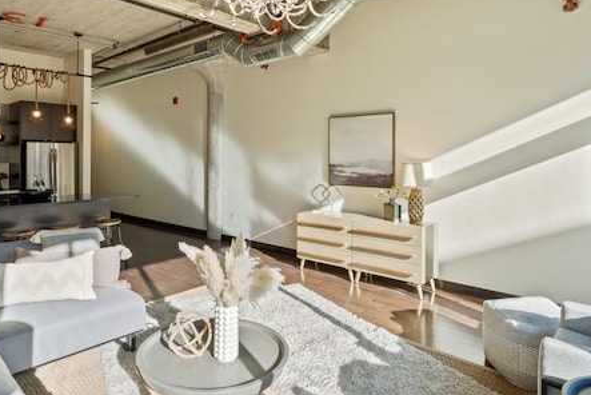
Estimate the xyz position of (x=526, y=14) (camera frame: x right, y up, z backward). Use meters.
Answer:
(2.32, 1.87, -4.17)

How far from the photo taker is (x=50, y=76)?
6.59 metres

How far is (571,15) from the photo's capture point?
3963 millimetres

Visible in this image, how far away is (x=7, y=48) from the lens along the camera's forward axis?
6363 mm

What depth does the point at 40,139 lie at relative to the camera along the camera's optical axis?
6.44m

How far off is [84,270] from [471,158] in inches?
158

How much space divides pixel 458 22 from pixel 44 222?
5576 mm

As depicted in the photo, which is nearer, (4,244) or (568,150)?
(4,244)

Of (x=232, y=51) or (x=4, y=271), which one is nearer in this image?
(x=4, y=271)

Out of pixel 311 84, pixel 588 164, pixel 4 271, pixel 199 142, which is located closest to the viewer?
pixel 4 271

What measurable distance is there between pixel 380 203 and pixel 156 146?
5173 millimetres

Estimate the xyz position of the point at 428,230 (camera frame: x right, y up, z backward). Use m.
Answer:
(1.48, -0.35, -4.73)

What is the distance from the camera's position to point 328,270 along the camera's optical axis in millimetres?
5617

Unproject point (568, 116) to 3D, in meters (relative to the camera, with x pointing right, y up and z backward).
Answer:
(2.60, 0.79, -4.06)

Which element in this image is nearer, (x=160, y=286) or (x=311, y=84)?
(x=160, y=286)

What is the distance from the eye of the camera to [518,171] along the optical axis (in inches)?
172

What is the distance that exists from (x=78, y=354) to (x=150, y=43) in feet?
17.4

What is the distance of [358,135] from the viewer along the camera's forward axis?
5.41 meters

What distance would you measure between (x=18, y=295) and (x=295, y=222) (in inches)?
160

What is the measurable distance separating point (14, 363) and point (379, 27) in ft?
16.5

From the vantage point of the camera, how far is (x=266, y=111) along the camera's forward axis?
6.41 meters

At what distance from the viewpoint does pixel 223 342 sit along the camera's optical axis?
221 centimetres

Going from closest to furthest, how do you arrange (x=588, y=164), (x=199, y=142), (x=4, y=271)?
(x=4, y=271) < (x=588, y=164) < (x=199, y=142)
